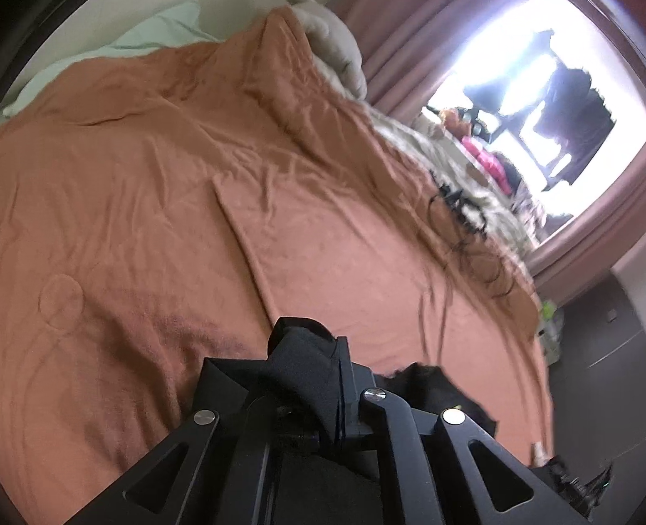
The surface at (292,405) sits 73 millimetres from the camera.
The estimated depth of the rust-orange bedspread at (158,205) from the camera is 247 millimetres.
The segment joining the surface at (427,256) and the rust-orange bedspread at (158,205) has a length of 513 millimetres.
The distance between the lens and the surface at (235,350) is 206 millimetres.
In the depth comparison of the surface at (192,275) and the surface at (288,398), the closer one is the surface at (288,398).
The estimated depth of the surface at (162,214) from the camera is 244 millimetres.
